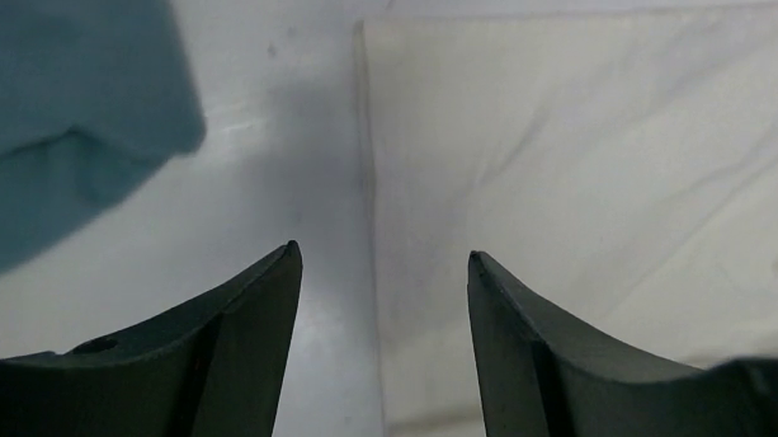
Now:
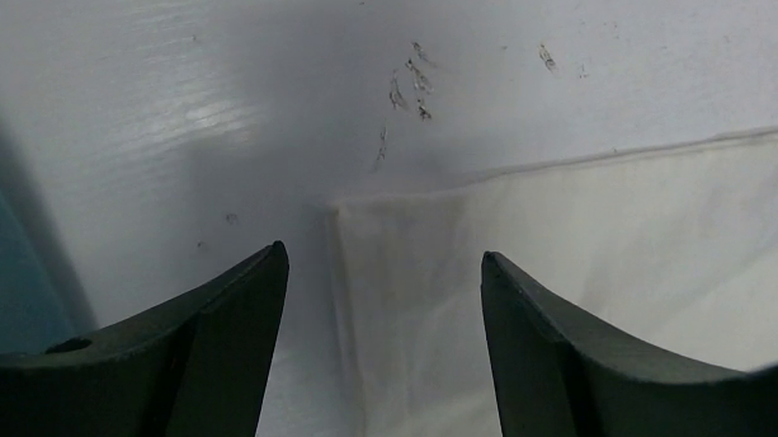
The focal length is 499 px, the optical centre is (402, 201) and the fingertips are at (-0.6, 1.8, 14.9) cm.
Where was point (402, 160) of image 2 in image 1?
[408, 3]
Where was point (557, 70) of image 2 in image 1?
out of view
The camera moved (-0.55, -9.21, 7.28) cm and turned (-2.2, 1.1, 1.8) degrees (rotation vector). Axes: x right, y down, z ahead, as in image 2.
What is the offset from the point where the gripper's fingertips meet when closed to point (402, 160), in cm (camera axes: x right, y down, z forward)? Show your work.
In image 1: (408, 3)
Lens distortion: small
Without the rotation = (408, 3) rotated by (2.2, -1.1, -1.8) degrees = (392, -19)
Parallax in y = -19 - 160 = -179 px
Pixels from centre = -19 - 201 = -220 px
Depth = (focal length * move down - pixels from centre * move ahead) / parallax = (499 * (-9.21) - (-220) * 7.28) / (-179) = (-4595.79 - (-1601.6)) / (-179) = -2994.19 / (-179) = 16.7 cm
Right of the camera = (x - centre x) * depth / focal length = (402 - 402) * 16.7 / 499 = 0.0 cm
Down from the camera = (y - centre y) * depth / focal length = (160 - 201) * 16.7 / 499 = -1.4 cm
From the fingertips = (right, down, depth) - fingertips = (0.0, -1.4, 16.7) - (-0.6, 1.8, 14.9) = (0.6, -3.2, 1.8) cm
Between the fingers? no
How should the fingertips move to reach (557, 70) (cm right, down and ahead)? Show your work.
In image 1: out of view, so can't triangulate
Estimated depth ≈ 17.1 cm
Right of the camera = (x - centre x) * depth / focal length = (557 - 402) * 17.1 / 499 = 5.3 cm
Down from the camera = (y - centre y) * depth / focal length = (70 - 201) * 17.1 / 499 = -4.5 cm
From the fingertips = (right, down, depth) - fingertips = (5.3, -4.5, 17.1) - (-0.6, 1.8, 14.9) = (5.9, -6.3, 2.2) cm
Between the fingers? no
